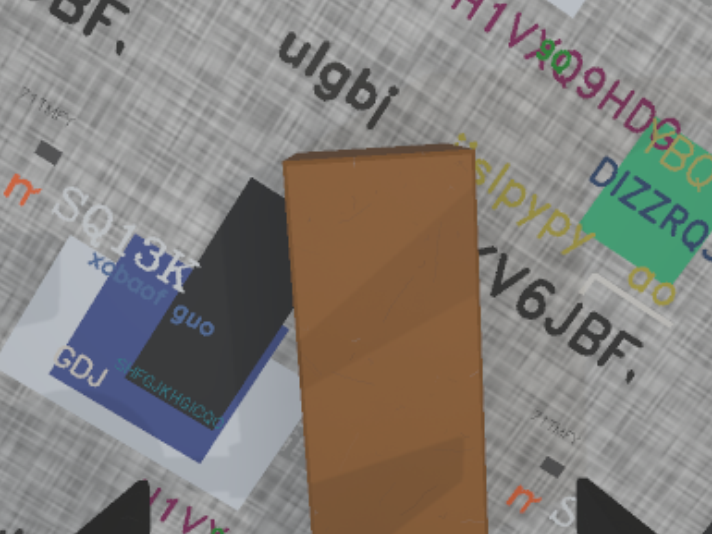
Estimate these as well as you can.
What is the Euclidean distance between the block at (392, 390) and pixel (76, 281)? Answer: 12.3 cm.
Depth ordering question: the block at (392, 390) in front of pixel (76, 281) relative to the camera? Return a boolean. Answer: True
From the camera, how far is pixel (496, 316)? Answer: 21.7 cm.
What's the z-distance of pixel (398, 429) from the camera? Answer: 17.4 cm.
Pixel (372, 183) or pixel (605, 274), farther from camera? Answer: Pixel (605, 274).
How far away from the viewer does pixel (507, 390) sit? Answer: 22.4 cm.
